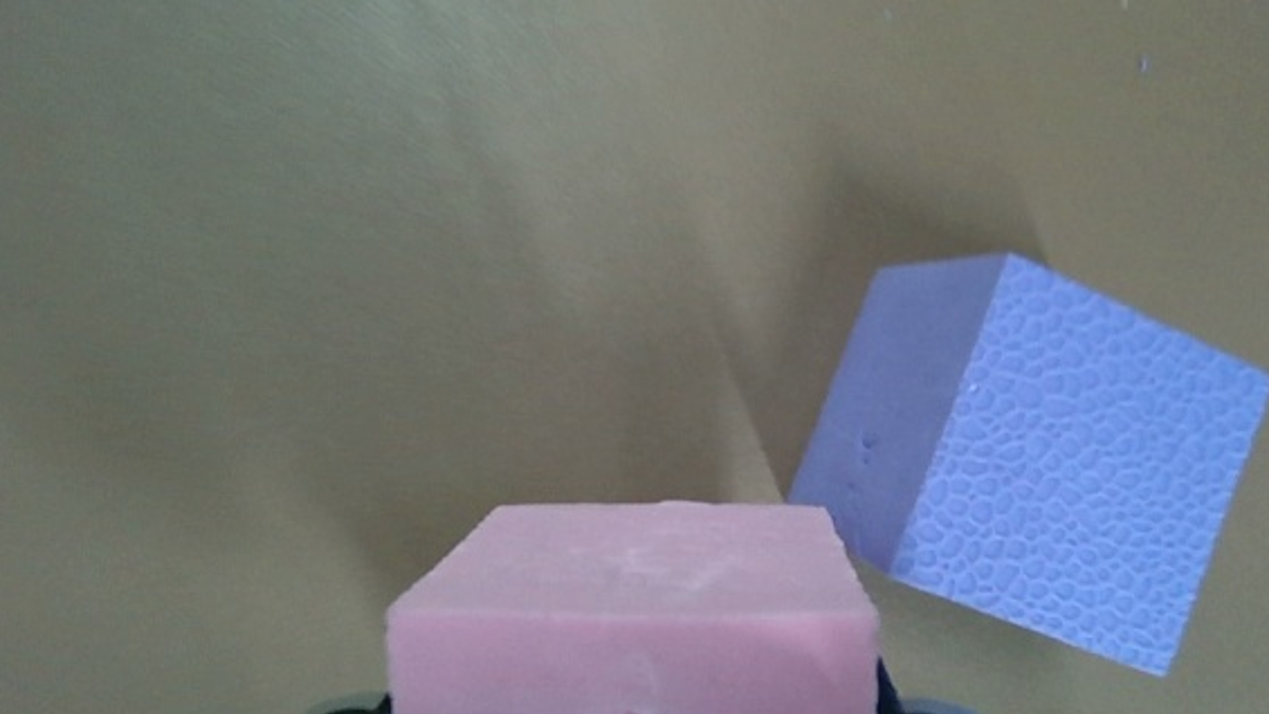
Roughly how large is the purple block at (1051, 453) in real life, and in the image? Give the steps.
Real size: about 8.1 cm
Endpoints: (835, 372), (1222, 517)
Size in the image = sqrt((1222 - 835)^2 + (517 - 372)^2) = 413 px
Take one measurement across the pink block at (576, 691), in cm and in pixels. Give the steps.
Real size: about 6.2 cm
Endpoints: (391, 691), (874, 691)
Size in the image = 874 - 391 = 483 px
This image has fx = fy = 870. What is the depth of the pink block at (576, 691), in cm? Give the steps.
Depth = focal length * real size / size in the image = 870 * 6.2 / 483 = 11.2 cm
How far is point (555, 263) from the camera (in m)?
0.192
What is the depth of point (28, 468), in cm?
17.2
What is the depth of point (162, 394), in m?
0.177
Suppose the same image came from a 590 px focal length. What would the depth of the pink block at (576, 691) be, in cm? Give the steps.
Depth = focal length * real size / size in the image = 590 * 6.2 / 483 = 7.6 cm
